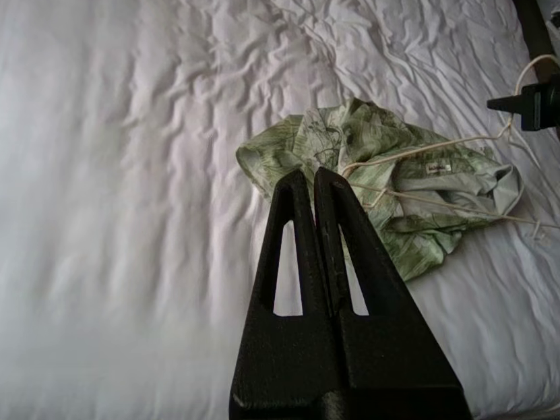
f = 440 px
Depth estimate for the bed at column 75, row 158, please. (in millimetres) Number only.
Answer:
572
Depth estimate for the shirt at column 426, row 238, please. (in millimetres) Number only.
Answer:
713
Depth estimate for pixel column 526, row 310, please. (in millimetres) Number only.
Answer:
752
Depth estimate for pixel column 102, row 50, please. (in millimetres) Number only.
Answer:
652
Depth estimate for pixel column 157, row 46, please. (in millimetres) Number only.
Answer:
695
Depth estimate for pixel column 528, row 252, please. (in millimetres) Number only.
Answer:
807
